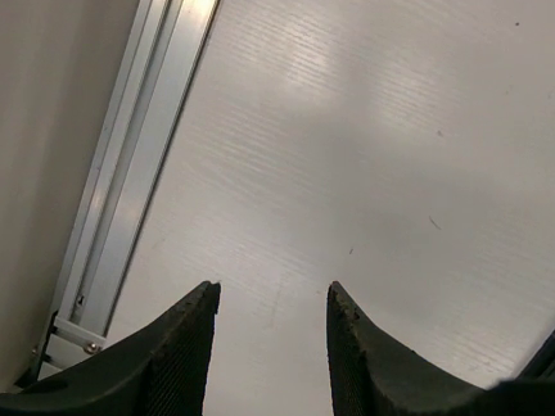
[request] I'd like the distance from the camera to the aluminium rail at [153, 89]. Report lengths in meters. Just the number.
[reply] 0.329
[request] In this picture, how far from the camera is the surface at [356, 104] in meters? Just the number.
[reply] 0.307
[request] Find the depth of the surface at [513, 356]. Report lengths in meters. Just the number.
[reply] 0.333
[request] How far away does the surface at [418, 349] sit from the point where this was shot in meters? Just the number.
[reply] 0.343
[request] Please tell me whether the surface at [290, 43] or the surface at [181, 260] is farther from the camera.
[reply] surface at [181, 260]
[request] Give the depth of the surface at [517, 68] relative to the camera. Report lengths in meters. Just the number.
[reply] 0.288
